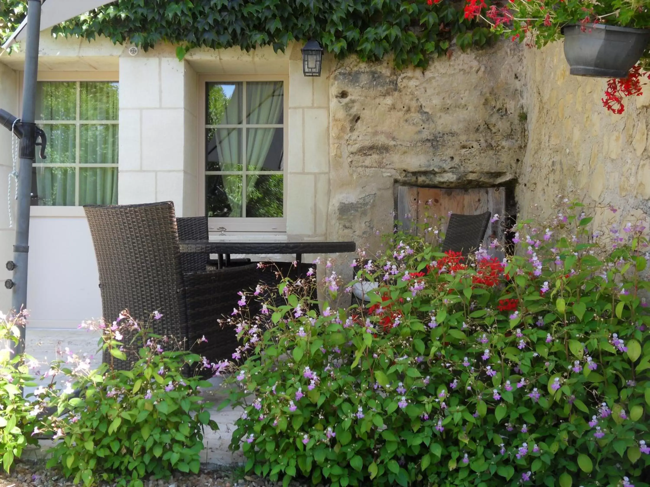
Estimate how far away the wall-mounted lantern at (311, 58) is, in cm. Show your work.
Edge pixels: (312, 39), (311, 76)
Physical span ≈ 26.2 cm
Span in pixels = √((312 - 311)² + (76 - 39)²) = 37 px
Focal length ≈ 610 px
Distance from the camera = focal length × physical span / span in pixels = 610 × 26.2 / 37 = 431.9 cm
